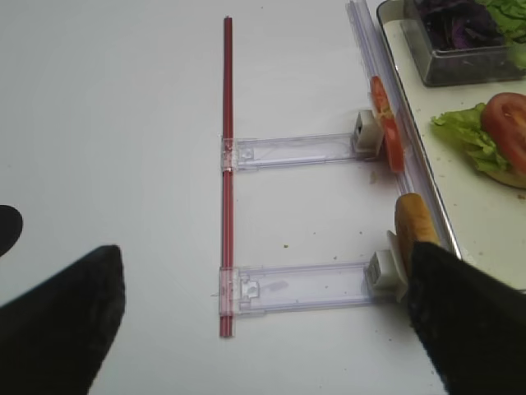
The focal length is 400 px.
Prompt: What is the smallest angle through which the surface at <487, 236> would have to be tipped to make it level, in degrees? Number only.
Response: 1

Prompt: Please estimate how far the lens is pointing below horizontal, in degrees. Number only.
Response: 59

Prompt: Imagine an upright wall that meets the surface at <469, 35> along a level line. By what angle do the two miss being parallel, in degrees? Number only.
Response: 71

